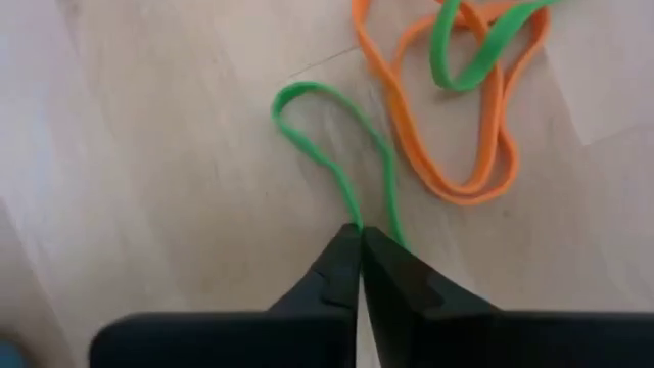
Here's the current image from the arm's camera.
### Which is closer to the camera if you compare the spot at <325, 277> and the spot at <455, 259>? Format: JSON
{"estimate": "spot at <325, 277>"}

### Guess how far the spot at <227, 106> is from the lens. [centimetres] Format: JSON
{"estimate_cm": 10.1}

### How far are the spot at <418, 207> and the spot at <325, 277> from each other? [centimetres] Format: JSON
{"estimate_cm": 4.3}

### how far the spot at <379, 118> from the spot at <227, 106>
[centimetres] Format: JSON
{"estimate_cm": 4.6}

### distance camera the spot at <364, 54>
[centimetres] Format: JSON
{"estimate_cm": 9.7}

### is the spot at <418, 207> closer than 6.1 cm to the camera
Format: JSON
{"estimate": false}

